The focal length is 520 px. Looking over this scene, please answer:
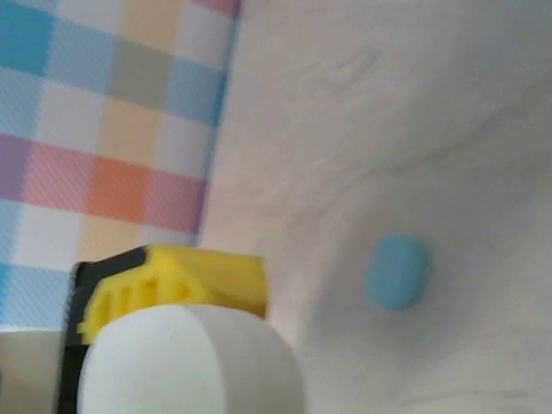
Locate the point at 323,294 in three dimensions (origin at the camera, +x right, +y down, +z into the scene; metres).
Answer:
(0.045, 0.084, 0.499)

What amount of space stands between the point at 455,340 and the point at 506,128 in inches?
5.89

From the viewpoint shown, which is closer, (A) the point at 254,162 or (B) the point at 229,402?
(B) the point at 229,402

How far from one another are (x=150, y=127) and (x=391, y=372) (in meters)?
0.527

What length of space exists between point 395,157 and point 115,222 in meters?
0.456

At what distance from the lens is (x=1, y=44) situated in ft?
2.184

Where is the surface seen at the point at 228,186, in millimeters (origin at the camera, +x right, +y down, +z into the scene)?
(-66, -28, 714)

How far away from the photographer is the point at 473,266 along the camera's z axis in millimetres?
373

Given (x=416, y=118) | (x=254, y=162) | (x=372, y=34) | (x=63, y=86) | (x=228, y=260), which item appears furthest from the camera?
(x=63, y=86)

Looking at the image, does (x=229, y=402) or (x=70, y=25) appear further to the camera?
(x=70, y=25)

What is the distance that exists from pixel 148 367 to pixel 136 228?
0.703 m

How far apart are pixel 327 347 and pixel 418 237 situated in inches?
5.41

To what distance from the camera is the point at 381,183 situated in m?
0.467

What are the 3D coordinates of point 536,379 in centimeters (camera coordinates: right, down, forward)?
(15.5, 10.3, 32.1)

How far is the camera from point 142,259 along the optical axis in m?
0.134

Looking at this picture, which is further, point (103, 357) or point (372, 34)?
point (372, 34)

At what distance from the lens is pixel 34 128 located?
27.19 inches

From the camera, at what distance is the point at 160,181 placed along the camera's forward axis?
0.791 m

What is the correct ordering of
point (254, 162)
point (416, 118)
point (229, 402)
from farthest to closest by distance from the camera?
1. point (254, 162)
2. point (416, 118)
3. point (229, 402)

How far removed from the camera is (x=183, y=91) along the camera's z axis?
807mm

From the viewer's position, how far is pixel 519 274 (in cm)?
34.4

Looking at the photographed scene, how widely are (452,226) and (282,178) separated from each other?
24.4 centimetres

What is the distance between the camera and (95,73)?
0.733 meters
